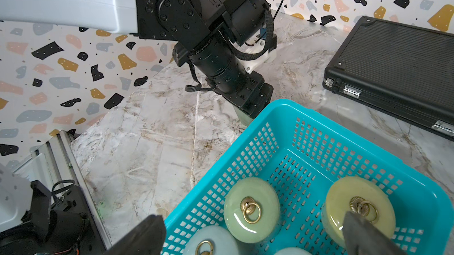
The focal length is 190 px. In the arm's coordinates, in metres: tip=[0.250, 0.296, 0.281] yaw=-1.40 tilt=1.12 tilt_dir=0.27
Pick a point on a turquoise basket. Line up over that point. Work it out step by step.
Turquoise basket: pixel (293, 148)
Spot straight below the gripper: (283, 251)
Gap right in the image ~ 0.027 m
Gap up in the image ~ 0.165 m
Image right, in the arm's axes = (cos(yaw), sin(yaw)) = (cos(-1.40), sin(-1.40)) = (0.170, -0.985)
Image up, in the arm's axes = (-sin(yaw), cos(yaw)) = (0.985, 0.170)
Move = gap right * image right + gap up * image up = 0.027 * (0.170, -0.985) + 0.165 * (0.985, 0.170) = (0.167, 0.001) m
Goal = tip + move = (0.250, 0.296) + (0.167, 0.001) = (0.417, 0.297) m
Length of the move = sqrt(0.167**2 + 0.001**2) = 0.167 m
Already lined up (within 0.02 m)? 0.167 >= 0.02, so no
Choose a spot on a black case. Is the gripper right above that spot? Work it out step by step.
Black case: pixel (441, 80)
Spot straight below the gripper: (283, 251)
Gap right in the image ~ 0.303 m
Gap up in the image ~ 0.245 m
Image right, in the arm's axes = (cos(yaw), sin(yaw)) = (cos(-1.40), sin(-1.40)) = (0.170, -0.985)
Image up, in the arm's axes = (-sin(yaw), cos(yaw)) = (0.985, 0.170)
Move = gap right * image right + gap up * image up = 0.303 * (0.170, -0.985) + 0.245 * (0.985, 0.170) = (0.293, -0.257) m
Goal = tip + move = (0.250, 0.296) + (0.293, -0.257) = (0.543, 0.039) m
Length of the move = sqrt(0.293**2 + (-0.257)**2) = 0.390 m
Lined up (within 0.02 m)? 0.390 >= 0.02, so no
